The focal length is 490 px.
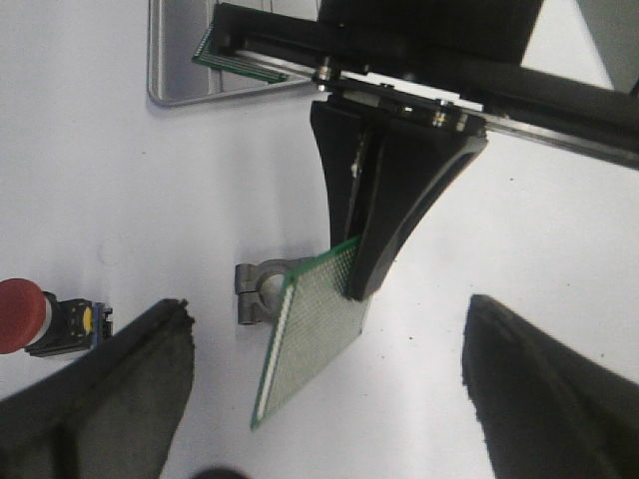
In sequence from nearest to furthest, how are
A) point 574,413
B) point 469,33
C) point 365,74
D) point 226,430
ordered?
point 574,413, point 469,33, point 365,74, point 226,430

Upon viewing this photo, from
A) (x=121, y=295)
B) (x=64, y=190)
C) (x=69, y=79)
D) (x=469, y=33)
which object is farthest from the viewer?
(x=69, y=79)

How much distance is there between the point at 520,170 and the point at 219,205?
20.4 centimetres

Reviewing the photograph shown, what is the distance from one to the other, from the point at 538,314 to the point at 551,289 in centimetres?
1.7

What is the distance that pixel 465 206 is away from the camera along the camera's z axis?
317 millimetres

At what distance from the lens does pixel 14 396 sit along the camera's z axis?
7.3 centimetres

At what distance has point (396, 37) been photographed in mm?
140

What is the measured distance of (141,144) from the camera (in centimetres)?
36.8

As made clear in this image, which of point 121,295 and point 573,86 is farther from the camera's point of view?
point 121,295

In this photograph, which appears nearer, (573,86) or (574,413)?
(574,413)

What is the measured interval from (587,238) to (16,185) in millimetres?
397

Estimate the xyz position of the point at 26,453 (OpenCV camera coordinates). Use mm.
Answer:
(-36, 29, 60)

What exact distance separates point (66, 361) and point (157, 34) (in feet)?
0.843

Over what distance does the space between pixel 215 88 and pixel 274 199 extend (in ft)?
0.344

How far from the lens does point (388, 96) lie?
153 millimetres

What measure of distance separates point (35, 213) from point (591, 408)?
14.97 inches

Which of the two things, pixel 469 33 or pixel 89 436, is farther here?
pixel 469 33

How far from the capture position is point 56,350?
284 millimetres

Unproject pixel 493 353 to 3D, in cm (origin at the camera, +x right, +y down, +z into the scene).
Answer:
(3.4, 2.6, 9.5)

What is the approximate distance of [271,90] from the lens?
14.42 inches

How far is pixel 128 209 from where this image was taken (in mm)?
350

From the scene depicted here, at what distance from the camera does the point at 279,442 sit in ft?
0.929

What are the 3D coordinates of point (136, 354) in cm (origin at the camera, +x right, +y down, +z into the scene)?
(-3.2, 2.4, 8.7)
